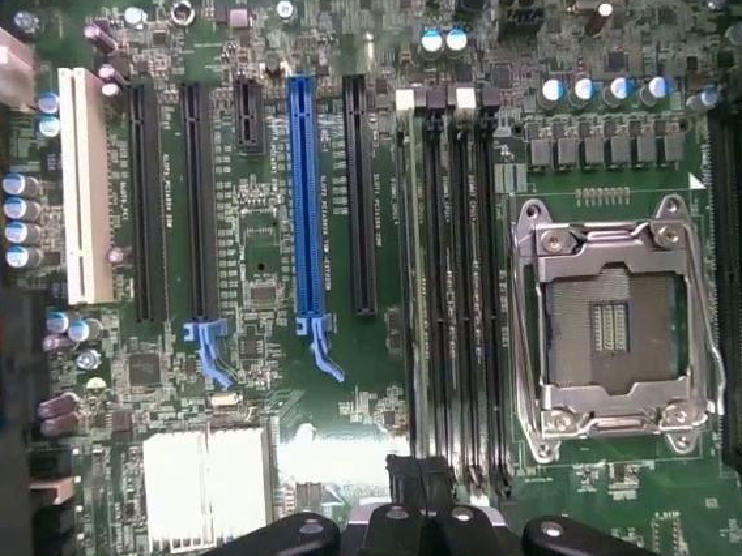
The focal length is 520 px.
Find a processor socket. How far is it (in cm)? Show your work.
Position in the image: (610, 302)
Edge pixels: (609, 222), (622, 435)
Apparent span = √((622 − 609)² + (435 − 222)²) = 213 px
Actual span ≈ 8.3 cm
Distance = focal length × actual span ÷ apparent span = 520 × 8.3 ÷ 213 = 20.3 cm
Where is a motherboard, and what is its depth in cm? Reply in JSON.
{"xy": [340, 223], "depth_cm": 19.9}
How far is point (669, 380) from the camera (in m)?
0.199
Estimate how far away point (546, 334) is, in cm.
19.9
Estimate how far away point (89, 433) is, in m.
0.198
